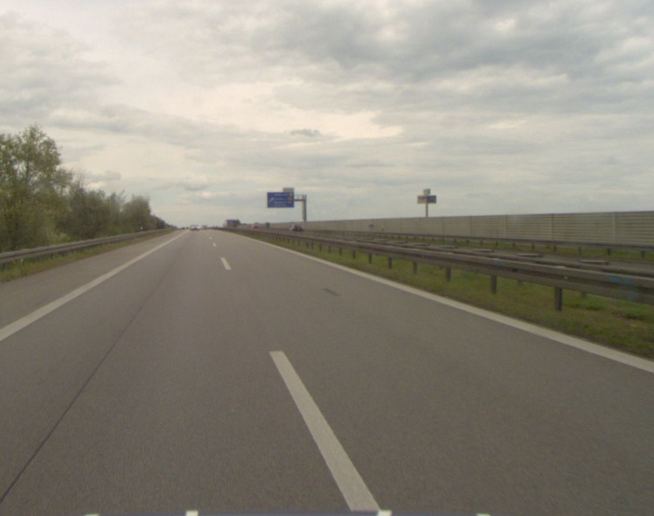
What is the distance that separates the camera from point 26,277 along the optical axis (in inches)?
633

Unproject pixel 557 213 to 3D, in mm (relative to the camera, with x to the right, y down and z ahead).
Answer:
(12343, -2631, 36342)

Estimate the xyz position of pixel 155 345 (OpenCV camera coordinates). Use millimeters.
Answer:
(-2353, 1193, 7405)

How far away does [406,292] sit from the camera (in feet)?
42.6

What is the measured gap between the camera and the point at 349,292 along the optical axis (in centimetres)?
1287

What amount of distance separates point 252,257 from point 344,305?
13.4 meters

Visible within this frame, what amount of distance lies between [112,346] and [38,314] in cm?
343

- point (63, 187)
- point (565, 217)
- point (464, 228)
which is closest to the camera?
point (63, 187)

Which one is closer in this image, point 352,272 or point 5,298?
point 5,298

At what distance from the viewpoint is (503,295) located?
39.9 ft

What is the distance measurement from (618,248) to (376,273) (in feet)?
64.0

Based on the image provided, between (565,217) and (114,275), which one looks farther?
(565,217)

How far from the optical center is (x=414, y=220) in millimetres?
57690

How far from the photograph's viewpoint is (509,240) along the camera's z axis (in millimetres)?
41264

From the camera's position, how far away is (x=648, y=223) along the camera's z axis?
2989 centimetres

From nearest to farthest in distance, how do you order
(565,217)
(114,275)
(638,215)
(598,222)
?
(114,275)
(638,215)
(598,222)
(565,217)

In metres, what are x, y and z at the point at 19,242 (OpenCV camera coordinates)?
(-15.70, -0.70, 26.27)

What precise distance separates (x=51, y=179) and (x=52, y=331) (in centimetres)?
2281

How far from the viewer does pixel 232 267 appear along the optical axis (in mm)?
19431

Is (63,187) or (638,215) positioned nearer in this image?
(63,187)

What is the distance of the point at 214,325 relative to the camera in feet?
29.6

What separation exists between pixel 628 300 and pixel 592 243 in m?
24.3

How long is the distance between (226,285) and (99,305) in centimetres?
376
